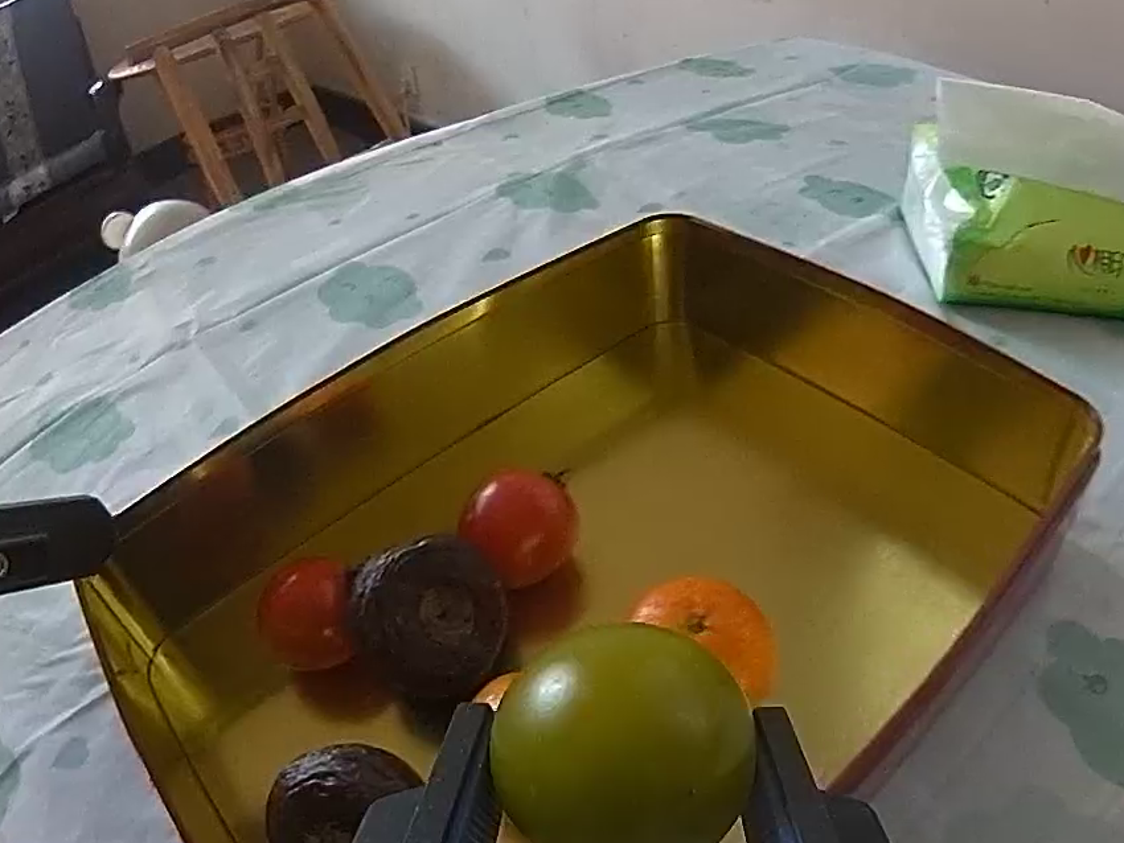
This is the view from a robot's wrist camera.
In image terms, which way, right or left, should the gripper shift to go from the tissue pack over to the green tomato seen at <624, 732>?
left
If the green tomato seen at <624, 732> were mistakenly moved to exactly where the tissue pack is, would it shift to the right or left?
right
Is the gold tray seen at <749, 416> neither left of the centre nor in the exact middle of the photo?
yes
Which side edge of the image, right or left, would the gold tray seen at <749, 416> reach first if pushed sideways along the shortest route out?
right
